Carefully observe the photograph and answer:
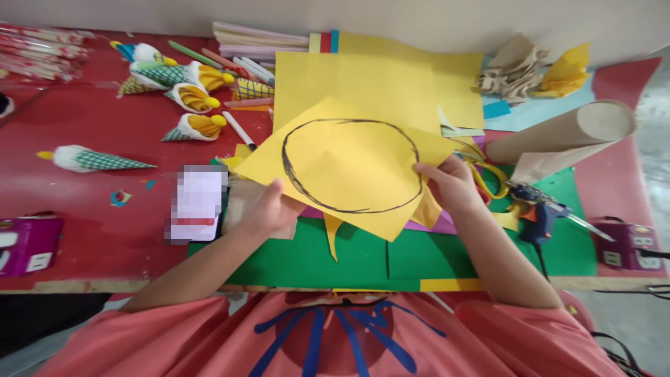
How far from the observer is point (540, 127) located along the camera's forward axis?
25.7 centimetres

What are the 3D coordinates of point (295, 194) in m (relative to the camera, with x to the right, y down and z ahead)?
(-0.051, 0.007, 0.194)

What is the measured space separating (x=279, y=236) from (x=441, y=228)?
27.2 cm

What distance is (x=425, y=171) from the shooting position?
0.233 meters

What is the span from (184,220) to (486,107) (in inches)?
24.12

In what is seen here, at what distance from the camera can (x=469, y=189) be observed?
213 mm

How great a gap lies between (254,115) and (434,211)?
399mm

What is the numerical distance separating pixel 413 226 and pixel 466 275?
0.467 ft

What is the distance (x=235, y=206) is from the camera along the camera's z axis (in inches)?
10.75

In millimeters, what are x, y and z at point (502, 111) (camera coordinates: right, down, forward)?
(327, -206, 327)

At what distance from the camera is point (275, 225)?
215 millimetres

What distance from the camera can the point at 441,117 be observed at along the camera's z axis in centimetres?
30.7

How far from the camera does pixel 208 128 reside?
265 mm

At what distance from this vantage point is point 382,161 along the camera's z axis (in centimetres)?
23.6

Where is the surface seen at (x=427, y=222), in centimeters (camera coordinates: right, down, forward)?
(15.2, 7.4, 27.9)

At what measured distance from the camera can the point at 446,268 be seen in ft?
0.910

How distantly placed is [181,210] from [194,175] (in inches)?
3.00
